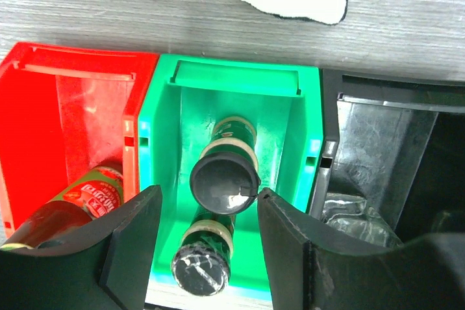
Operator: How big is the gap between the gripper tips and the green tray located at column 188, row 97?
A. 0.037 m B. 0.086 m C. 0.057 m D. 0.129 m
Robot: D. 0.129 m
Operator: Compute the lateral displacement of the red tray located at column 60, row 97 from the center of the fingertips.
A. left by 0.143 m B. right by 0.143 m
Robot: A. left by 0.143 m
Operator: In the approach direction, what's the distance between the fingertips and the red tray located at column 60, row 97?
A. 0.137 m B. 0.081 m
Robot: A. 0.137 m
